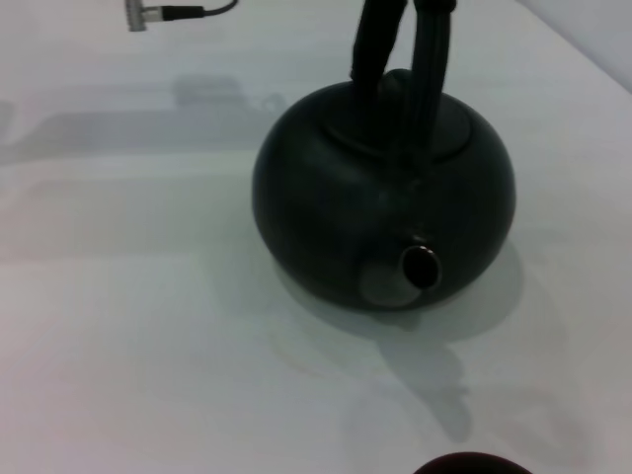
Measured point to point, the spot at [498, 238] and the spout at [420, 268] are 9 cm apart.
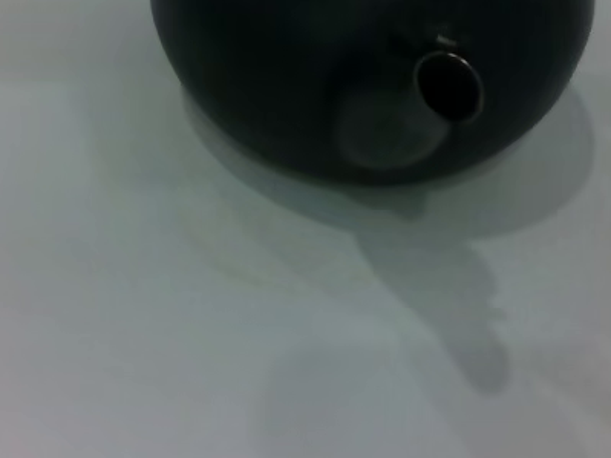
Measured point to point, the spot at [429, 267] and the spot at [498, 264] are 2 cm apart.
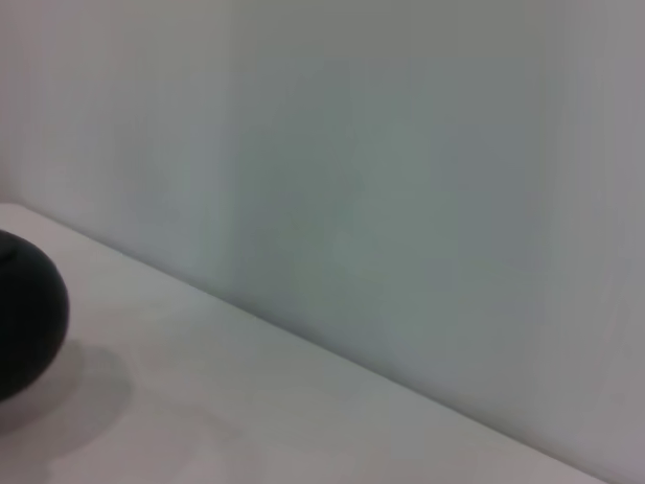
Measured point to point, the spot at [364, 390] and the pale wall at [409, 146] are 17 cm apart.
